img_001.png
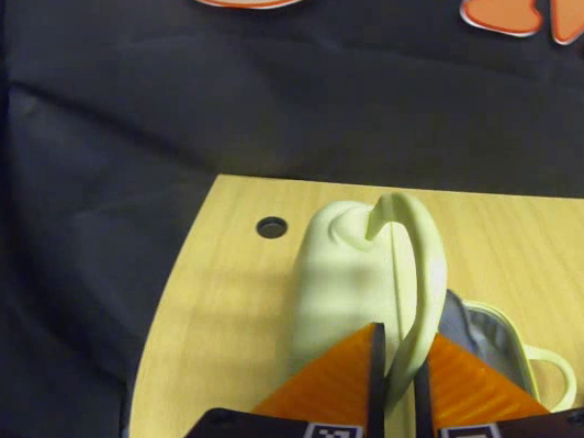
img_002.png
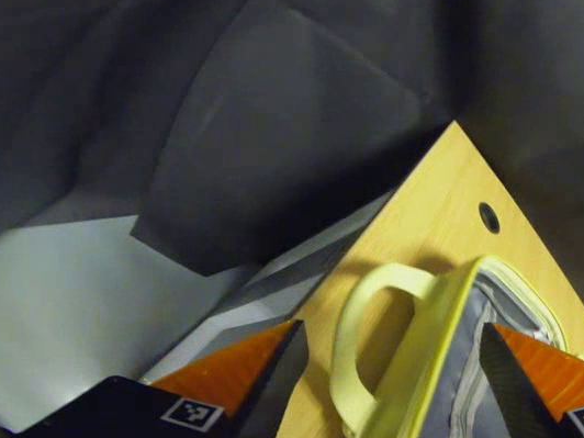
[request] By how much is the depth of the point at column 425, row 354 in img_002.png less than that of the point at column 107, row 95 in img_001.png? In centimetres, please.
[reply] 28.2cm
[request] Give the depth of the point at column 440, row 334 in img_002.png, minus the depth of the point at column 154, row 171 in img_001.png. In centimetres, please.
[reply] -37.9cm
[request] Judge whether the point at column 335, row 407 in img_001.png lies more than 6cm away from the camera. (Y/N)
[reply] Y
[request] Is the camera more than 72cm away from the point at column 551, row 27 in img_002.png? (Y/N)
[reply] N
